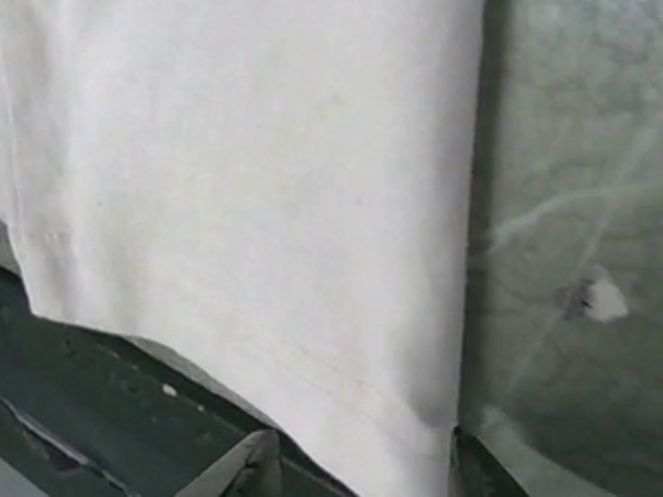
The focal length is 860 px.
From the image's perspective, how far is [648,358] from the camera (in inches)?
4.81

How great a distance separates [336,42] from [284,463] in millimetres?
114

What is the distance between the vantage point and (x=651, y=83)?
0.343 ft

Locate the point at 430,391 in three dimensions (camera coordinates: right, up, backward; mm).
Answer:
(18, -26, -152)

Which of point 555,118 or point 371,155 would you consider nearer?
point 555,118

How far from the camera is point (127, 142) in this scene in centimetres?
19.0

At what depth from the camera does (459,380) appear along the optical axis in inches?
6.01

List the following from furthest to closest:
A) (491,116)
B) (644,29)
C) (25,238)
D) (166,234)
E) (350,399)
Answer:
1. (25,238)
2. (166,234)
3. (350,399)
4. (491,116)
5. (644,29)

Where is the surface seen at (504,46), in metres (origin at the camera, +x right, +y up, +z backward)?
(0.023, 0.027, -0.117)

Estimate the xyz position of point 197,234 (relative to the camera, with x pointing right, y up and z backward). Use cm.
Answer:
(-2.8, 0.3, -18.5)

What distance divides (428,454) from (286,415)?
38mm

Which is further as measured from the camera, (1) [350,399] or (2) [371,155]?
(1) [350,399]

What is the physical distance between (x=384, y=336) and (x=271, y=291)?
3.1 cm

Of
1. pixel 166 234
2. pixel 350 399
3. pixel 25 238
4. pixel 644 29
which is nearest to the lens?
pixel 644 29

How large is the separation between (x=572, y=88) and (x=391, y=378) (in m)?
0.065

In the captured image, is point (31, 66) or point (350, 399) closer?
point (350, 399)

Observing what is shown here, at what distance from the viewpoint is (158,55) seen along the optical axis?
0.173m

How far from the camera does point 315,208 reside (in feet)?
0.519

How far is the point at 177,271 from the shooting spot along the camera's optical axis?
0.637ft

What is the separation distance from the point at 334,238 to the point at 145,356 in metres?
0.111

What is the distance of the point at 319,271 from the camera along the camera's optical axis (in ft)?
0.536

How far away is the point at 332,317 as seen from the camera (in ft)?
0.537

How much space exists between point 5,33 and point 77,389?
4.98 inches
